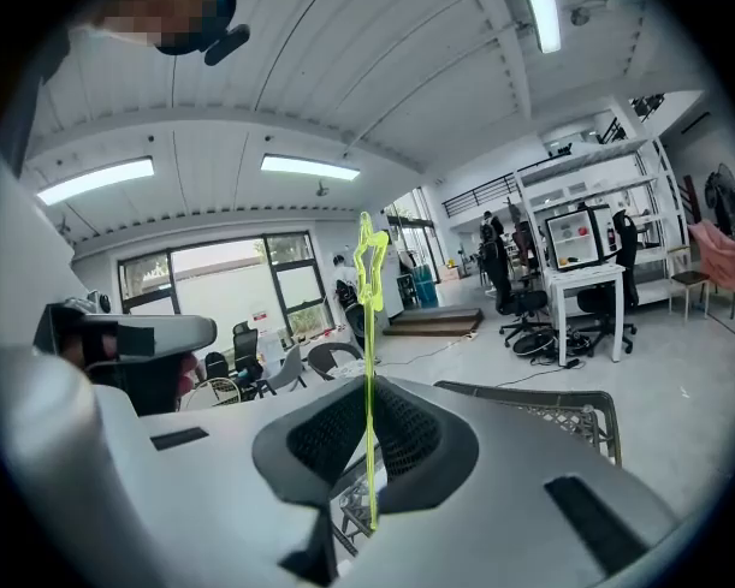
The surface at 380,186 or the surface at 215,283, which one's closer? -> the surface at 215,283
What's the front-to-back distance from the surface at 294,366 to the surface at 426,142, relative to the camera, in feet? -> about 2.2 feet
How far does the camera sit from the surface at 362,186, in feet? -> about 10.0 feet
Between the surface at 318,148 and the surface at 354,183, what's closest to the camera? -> the surface at 318,148
